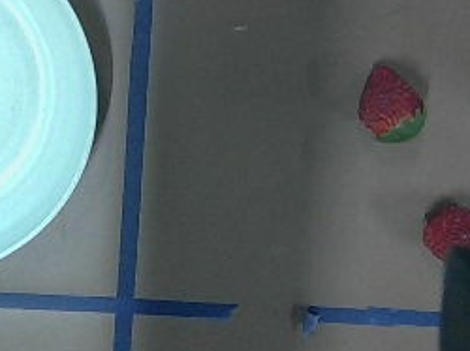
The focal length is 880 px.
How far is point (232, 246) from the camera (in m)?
0.486
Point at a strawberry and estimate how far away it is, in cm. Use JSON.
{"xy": [390, 102], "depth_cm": 44.1}
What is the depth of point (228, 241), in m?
0.486
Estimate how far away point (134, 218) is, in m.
0.483
